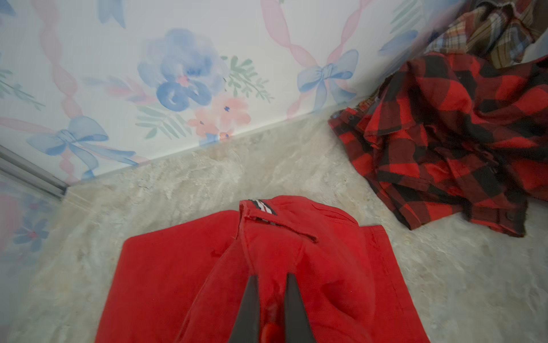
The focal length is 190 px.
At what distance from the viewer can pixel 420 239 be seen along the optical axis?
0.962ft

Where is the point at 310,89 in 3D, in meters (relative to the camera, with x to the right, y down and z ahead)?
(0.095, -0.188, 0.453)

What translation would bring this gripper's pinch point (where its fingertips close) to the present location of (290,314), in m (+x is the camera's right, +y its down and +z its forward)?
(0.008, -0.005, -0.026)

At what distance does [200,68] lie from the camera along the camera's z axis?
36.3 cm

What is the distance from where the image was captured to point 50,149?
0.405 metres

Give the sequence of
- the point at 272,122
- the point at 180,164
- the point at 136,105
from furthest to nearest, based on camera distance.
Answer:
1. the point at 272,122
2. the point at 180,164
3. the point at 136,105

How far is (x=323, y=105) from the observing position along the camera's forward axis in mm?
494

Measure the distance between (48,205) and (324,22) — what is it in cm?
71.6

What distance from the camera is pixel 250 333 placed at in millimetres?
61

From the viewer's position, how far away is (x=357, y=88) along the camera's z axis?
48.2 centimetres

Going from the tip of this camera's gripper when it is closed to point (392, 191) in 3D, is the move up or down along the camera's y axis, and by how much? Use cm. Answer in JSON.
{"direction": "up", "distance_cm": 2.5}

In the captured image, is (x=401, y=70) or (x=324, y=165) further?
(x=324, y=165)

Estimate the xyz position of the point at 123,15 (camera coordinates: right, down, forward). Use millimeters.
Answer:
(-218, -222, 285)

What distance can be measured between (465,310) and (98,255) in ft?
1.872

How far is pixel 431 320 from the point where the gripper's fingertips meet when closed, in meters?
0.281

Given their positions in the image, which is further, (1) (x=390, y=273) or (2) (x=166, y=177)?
(2) (x=166, y=177)

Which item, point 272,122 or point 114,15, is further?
point 272,122

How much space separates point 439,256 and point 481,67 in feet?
1.004

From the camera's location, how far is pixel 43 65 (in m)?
0.303

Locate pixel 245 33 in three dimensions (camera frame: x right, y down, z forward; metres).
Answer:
(-0.044, -0.234, 0.341)

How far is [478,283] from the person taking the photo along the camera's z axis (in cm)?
25.6

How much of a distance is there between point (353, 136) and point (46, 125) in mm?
598

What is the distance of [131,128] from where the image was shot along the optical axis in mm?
414

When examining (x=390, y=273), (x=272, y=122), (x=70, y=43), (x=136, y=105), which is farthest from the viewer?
(x=272, y=122)

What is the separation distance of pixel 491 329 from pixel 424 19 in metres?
0.506

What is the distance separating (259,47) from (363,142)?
10.43 inches

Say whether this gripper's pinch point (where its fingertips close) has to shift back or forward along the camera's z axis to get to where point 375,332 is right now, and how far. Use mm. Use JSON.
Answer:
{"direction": "forward", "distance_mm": 147}
